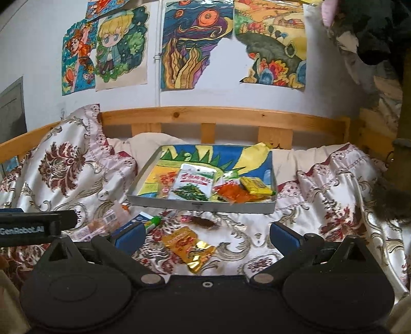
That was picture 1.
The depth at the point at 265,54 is 0.539 m.
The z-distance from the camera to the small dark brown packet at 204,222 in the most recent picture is 0.380 m.
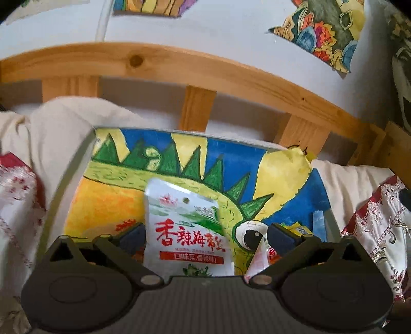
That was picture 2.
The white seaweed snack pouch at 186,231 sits 0.187 m from the camera.
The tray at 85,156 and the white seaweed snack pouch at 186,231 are 0.175 m apart.
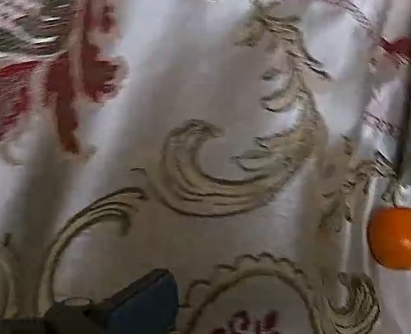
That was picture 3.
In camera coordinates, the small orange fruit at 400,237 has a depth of 0.217 m.
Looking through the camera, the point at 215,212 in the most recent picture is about 0.178 m away.
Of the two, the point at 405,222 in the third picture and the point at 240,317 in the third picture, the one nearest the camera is the point at 240,317 in the third picture.
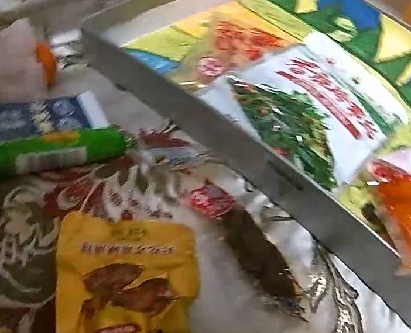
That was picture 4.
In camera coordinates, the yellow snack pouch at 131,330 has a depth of 0.152 m.
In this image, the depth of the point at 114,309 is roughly 0.160 m.
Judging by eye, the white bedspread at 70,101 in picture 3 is 0.197 m from the camera.
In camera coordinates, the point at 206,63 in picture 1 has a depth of 0.583 m.
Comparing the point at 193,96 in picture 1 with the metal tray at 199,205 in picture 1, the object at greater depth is the point at 193,96 in picture 1.
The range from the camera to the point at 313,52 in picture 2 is 0.290 m.
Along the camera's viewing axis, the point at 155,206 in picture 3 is 0.187 m out.
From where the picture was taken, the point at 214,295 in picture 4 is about 0.181 m away.
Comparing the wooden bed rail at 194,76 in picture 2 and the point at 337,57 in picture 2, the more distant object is the point at 337,57 in picture 2.
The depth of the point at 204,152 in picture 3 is 0.197 m.
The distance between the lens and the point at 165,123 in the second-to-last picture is 0.215 m.
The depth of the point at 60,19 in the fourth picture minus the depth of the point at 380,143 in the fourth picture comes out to 0.045 m.
